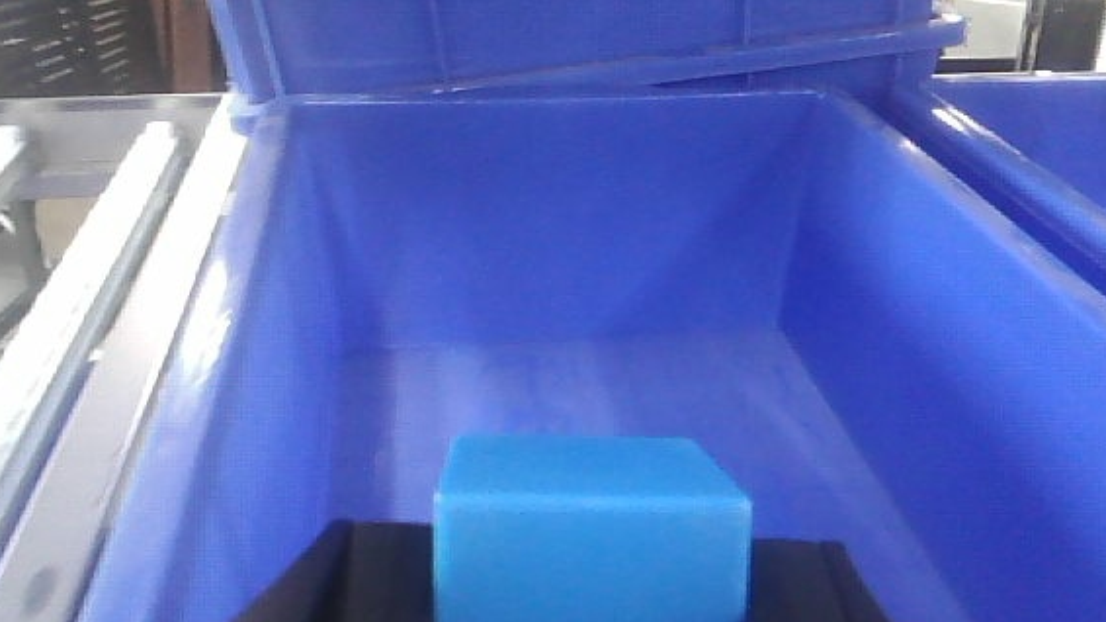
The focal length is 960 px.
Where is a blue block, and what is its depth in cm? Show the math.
Position in the image: (591, 605)
Edge pixels: (436, 613), (743, 613)
Span in pixels = 743 - 436 = 307 px
True span ≈ 3.2 cm
Distance = focal length · true span / span in pixels = 960 · 3.2 / 307 = 10.0 cm
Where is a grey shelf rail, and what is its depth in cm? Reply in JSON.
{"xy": [73, 339], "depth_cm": 70.5}
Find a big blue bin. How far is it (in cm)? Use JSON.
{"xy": [895, 339], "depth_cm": 52.4}
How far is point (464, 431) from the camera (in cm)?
58.2
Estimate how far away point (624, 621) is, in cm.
10.3
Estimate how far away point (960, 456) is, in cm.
46.6
